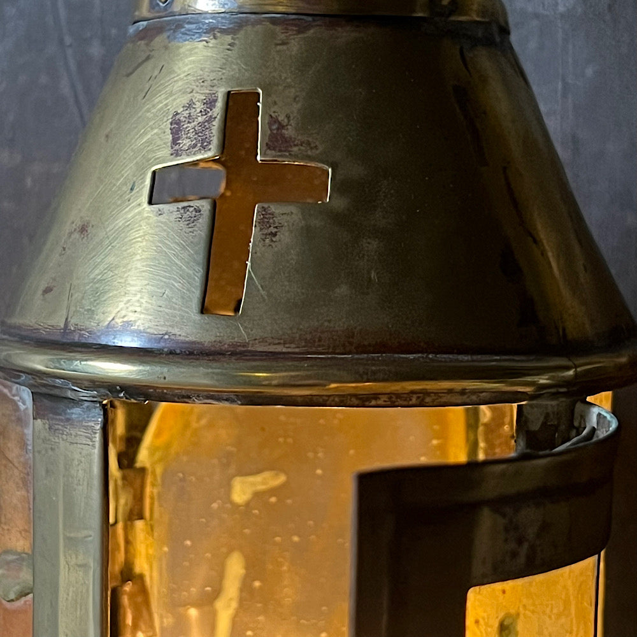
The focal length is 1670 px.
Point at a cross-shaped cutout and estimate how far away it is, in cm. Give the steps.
Pixel: (247, 197)
Edges: (222, 313), (260, 93)
Apparent size = √((260 - 222)² + (313 - 93)²) = 223 px
Actual size ≈ 5.0 cm
Depth = focal length · actual size / apparent size = 1670 · 5.0 / 223 = 37.4 cm
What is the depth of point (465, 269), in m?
0.322
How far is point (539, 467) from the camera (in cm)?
32.4
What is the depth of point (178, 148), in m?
0.331
